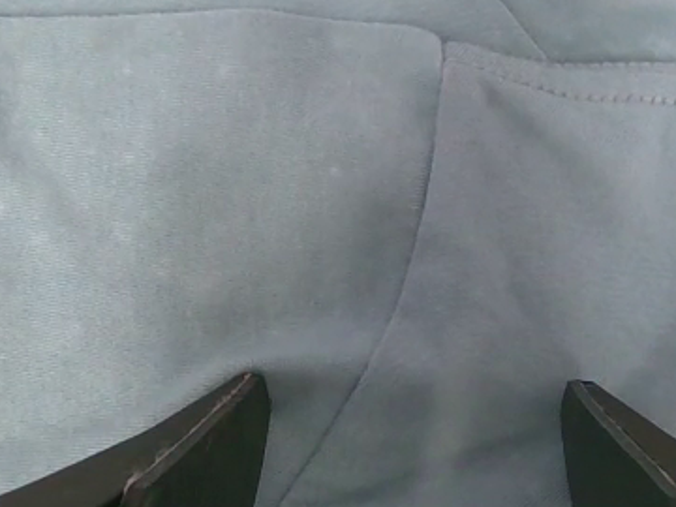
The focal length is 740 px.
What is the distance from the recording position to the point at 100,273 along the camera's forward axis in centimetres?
15.5

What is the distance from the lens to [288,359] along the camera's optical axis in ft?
0.50

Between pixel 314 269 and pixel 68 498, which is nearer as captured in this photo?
pixel 68 498

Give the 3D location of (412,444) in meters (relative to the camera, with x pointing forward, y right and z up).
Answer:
(0.153, 0.016, -0.040)

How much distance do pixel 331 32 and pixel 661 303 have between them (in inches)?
3.51

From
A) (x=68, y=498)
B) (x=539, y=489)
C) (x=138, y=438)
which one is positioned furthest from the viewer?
(x=539, y=489)

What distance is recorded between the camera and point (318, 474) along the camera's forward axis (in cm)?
15.4

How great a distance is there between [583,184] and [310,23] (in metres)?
0.07

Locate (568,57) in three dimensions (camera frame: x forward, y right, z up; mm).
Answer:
(152, 48, 41)

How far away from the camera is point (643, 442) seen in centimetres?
10.1

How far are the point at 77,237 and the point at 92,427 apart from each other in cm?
3.9

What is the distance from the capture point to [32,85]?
0.15m

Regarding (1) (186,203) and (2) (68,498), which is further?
(1) (186,203)

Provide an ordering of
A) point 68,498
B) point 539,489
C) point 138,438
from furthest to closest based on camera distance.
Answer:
point 539,489 > point 138,438 > point 68,498

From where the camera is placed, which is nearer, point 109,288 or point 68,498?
point 68,498

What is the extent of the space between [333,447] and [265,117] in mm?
70

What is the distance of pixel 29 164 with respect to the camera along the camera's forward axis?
0.15 metres

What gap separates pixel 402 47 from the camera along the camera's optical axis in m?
0.15

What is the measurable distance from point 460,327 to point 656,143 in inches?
2.24

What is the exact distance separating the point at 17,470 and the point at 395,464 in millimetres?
78

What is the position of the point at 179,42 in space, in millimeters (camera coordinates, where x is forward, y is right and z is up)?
(154, -31, 42)

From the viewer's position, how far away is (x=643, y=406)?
0.495ft

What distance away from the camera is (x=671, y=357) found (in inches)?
5.92
